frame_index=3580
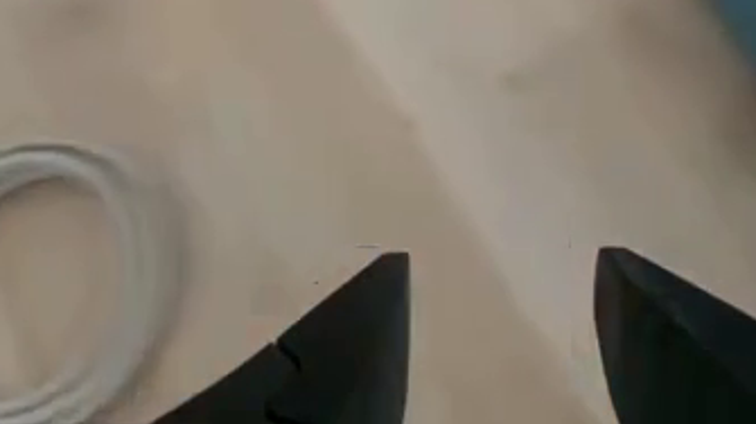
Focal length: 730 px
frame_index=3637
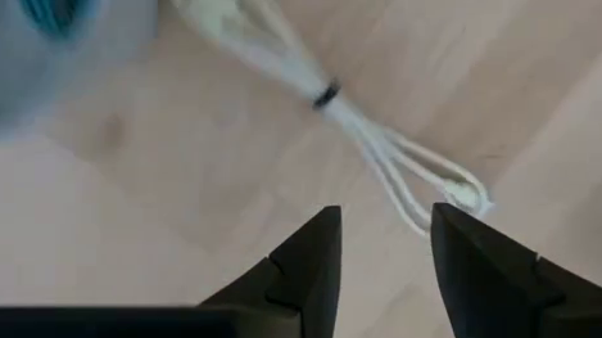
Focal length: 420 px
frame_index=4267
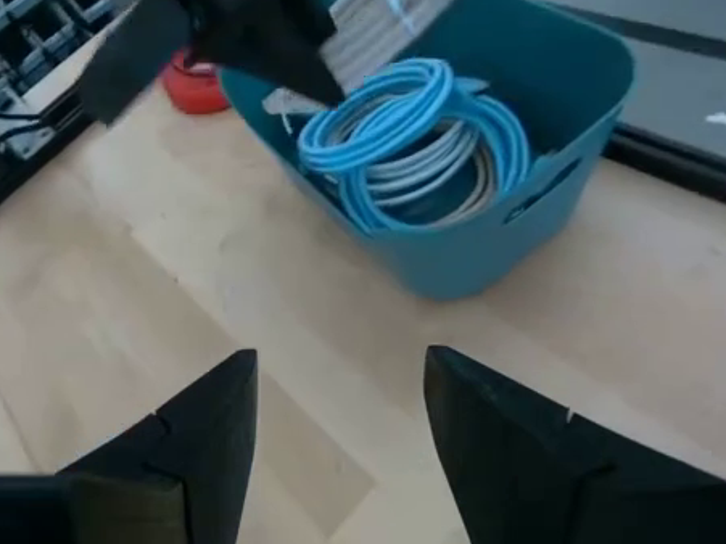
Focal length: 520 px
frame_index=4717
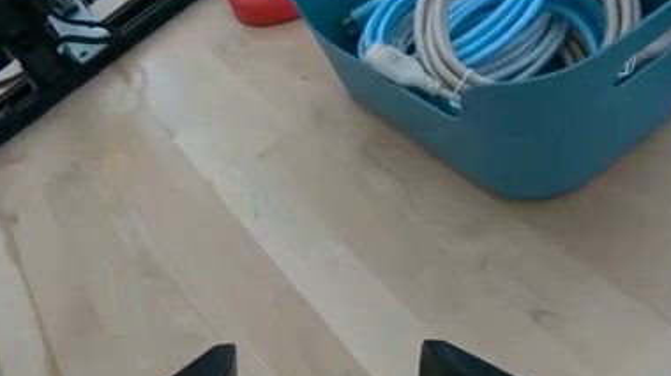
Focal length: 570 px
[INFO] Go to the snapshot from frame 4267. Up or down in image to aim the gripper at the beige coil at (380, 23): Up.
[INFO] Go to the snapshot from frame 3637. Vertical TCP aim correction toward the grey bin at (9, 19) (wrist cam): Up.
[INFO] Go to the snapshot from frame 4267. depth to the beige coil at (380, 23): 23.8 centimeters.
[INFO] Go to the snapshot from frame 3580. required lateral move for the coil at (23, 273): Left.
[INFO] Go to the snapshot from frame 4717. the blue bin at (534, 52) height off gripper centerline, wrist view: Up 5.7 centimeters.
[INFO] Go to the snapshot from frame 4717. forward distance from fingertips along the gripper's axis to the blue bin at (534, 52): 31.3 centimeters.
